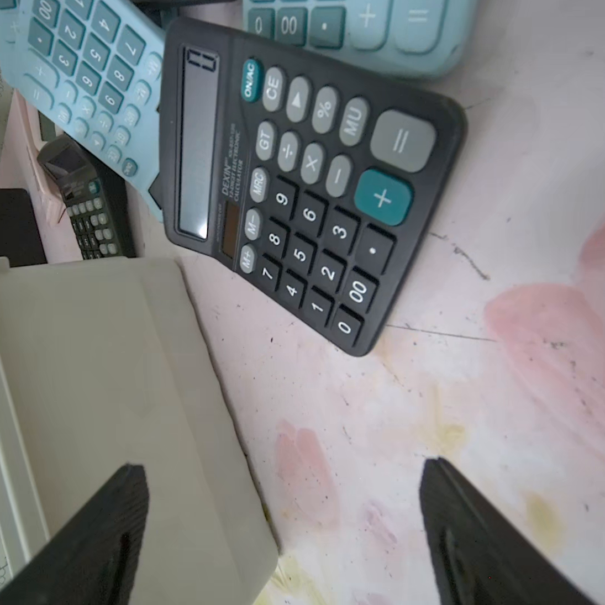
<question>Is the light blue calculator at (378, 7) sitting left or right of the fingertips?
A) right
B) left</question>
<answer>A</answer>
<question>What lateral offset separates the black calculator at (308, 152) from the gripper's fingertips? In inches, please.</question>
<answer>Right by 0.5 in</answer>
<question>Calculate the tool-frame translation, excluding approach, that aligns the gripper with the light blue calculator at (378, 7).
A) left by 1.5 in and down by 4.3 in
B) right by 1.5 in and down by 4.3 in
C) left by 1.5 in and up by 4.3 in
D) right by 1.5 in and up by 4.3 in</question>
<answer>D</answer>
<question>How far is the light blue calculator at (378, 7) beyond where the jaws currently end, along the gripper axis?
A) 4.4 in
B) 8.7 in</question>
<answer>A</answer>
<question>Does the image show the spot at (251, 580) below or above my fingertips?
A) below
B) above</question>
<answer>A</answer>
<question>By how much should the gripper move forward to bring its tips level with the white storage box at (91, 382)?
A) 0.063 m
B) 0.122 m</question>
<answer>B</answer>
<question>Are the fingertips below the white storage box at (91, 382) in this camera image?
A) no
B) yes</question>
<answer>B</answer>
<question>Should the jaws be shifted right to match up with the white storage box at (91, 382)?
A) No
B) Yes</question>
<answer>A</answer>
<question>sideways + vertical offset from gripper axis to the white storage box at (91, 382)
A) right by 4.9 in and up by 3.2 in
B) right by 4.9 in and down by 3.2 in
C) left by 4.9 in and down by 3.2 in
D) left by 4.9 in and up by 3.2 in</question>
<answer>C</answer>
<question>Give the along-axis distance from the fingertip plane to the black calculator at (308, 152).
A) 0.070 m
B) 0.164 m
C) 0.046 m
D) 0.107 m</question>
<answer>D</answer>
